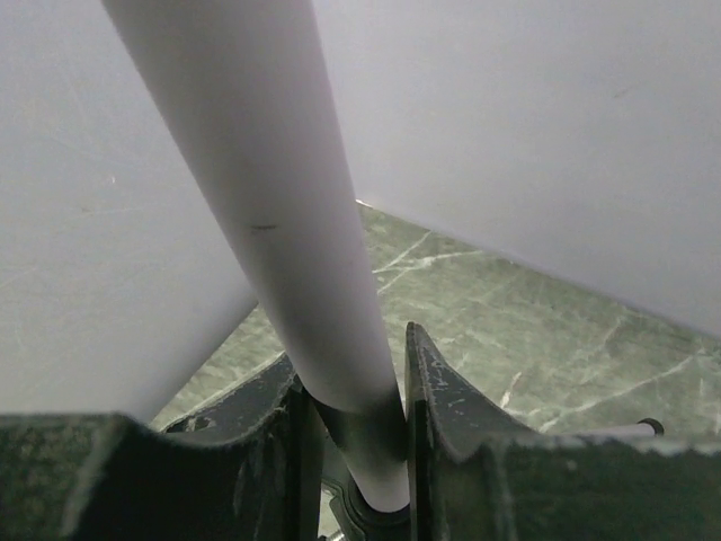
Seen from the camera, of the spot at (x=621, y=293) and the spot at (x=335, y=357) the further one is the spot at (x=621, y=293).
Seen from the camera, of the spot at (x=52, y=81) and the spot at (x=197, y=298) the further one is the spot at (x=197, y=298).
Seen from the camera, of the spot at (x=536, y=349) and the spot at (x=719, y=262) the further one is the spot at (x=536, y=349).
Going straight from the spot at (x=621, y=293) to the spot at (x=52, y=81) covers 50.9 centimetres.
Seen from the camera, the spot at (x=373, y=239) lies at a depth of 58.5 centimetres.
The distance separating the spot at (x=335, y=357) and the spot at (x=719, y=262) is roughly 42.8 centimetres.
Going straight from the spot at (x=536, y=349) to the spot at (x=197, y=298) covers 34.5 centimetres.
